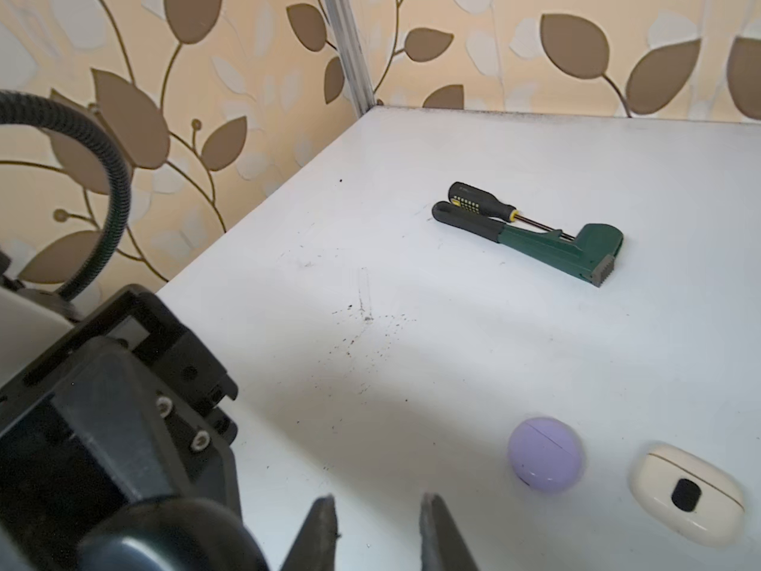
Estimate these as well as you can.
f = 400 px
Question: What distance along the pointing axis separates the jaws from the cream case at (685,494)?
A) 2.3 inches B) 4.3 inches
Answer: B)

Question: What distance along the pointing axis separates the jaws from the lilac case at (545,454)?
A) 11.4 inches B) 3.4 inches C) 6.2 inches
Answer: C)

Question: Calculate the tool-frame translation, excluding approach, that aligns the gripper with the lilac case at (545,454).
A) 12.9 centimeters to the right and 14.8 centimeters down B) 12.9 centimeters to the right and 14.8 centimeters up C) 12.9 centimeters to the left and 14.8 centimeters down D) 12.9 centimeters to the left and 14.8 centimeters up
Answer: A)

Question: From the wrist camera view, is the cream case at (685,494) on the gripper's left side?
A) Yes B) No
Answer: B)

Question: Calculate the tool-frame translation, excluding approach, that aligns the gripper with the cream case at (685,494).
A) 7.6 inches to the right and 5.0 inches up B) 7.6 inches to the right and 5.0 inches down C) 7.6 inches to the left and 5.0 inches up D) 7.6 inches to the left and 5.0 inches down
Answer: B)

